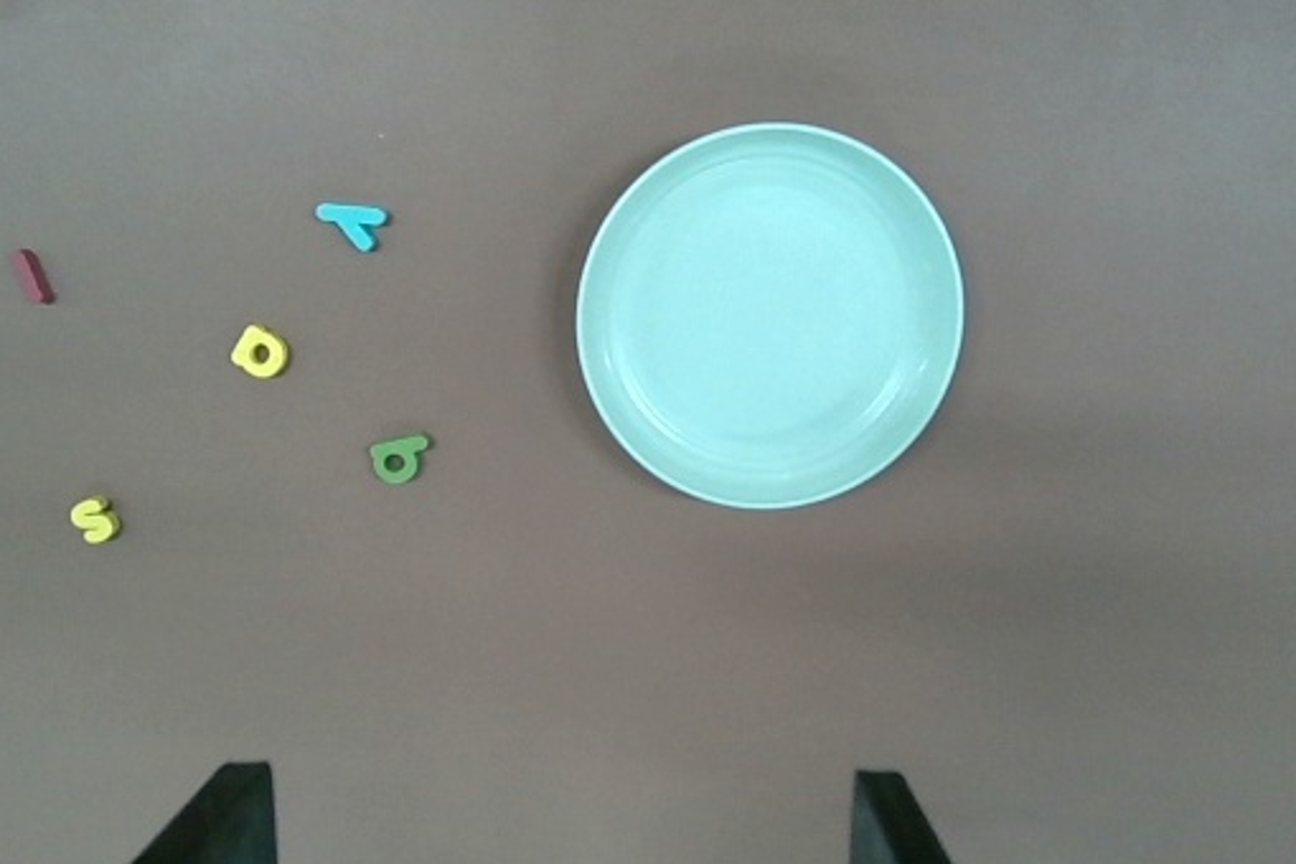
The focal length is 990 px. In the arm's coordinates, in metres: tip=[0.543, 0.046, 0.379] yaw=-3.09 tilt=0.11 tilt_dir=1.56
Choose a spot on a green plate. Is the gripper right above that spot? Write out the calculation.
Green plate: at (768, 318)
Going straight down, the gripper lands at: (613, 388)
Gap right in the picture ≈ 0.084 m
Gap up in the picture ≈ 0.034 m
Picture right, in the arm's axes = (cos(yaw), sin(yaw)) = (cos(-3.09), sin(-3.09)) = (-0.999, -0.052)
Picture up, in the arm's axes = (-sin(yaw), cos(yaw)) = (0.052, -0.999)
Move = gap right × picture right + gap up × picture up = 0.084 × (-0.999, -0.052) + 0.034 × (0.052, -0.999) = (-0.082, -0.038) m
Goal = tip + move = (0.543, 0.046) + (-0.082, -0.038) = (0.461, 0.008) m
Distance to move = √((-0.082)² + (-0.038)²) = 0.090 m
Lined up (within 0.02 m)? 0.090 ≥ 0.02, so no
